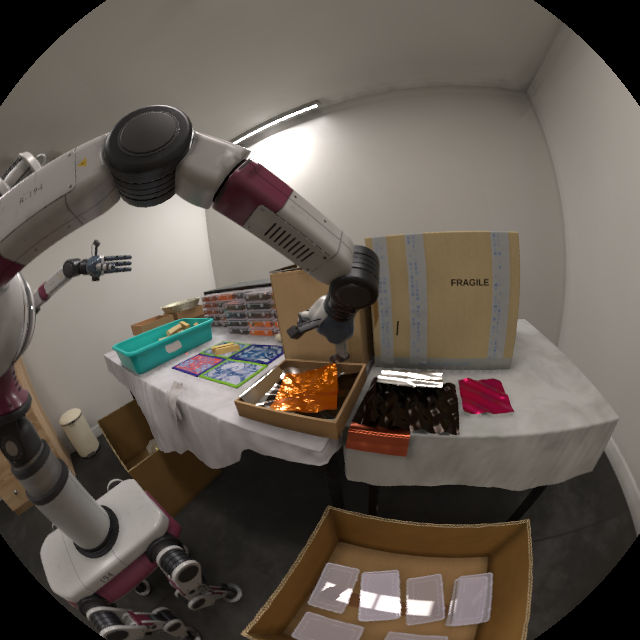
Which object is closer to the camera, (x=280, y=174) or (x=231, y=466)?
(x=231, y=466)

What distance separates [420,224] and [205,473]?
2.241 meters

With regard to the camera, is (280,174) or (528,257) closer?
(528,257)

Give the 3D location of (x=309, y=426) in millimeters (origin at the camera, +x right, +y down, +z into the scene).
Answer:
(-20, 202, 407)

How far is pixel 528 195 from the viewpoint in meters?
1.108

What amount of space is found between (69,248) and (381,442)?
2.504m

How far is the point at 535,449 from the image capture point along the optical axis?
0.260 metres

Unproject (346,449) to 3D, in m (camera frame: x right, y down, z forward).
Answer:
(0.057, 0.279, 0.444)

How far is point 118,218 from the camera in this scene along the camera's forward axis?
1481mm

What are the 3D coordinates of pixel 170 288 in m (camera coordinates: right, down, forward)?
(-1.621, -0.342, 2.139)

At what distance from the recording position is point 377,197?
1.673 m

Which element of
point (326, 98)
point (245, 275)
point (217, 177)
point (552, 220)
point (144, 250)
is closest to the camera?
point (217, 177)

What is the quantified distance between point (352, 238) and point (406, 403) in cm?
166.2

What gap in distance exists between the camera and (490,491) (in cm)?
68.2

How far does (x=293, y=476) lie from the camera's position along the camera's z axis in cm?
106.6

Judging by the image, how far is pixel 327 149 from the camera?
5.540 feet

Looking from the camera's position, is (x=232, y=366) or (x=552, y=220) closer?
(x=232, y=366)

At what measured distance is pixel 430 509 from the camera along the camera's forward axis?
2.365 ft

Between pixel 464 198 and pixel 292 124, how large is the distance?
5.725 ft

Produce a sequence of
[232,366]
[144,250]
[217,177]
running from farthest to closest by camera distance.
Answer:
[144,250] → [232,366] → [217,177]

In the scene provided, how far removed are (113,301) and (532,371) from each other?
2.740 meters

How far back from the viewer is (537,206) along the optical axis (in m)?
1.097

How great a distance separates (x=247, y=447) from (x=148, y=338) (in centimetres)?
101.2
